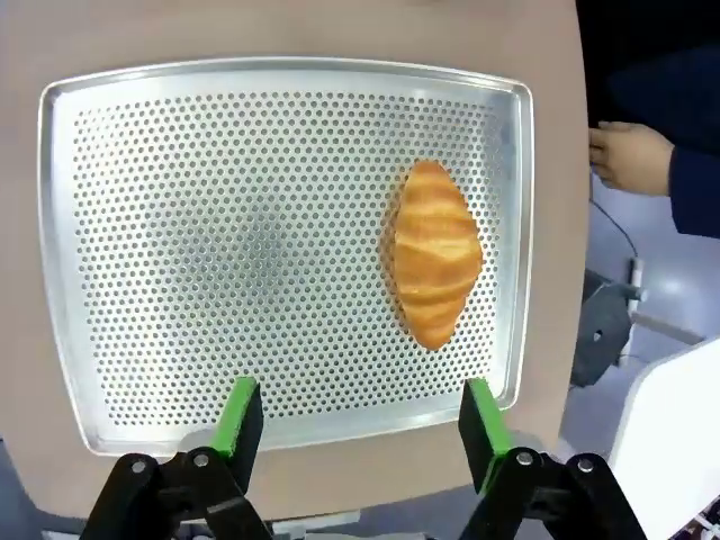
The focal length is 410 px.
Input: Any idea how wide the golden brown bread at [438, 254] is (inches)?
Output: 2.6 in
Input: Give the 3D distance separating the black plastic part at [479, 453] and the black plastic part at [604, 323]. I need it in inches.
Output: 43.8 in
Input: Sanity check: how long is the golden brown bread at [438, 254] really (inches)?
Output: 5.6 in
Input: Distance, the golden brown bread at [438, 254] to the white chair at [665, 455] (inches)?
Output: 24.7 in
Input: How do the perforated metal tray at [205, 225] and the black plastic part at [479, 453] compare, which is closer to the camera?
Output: the black plastic part
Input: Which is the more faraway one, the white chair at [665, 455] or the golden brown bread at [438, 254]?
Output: the white chair
